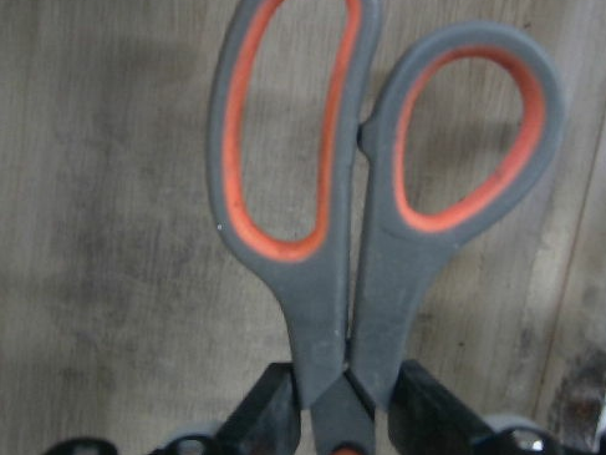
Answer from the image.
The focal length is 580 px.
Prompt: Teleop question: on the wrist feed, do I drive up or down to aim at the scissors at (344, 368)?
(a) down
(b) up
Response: (b) up

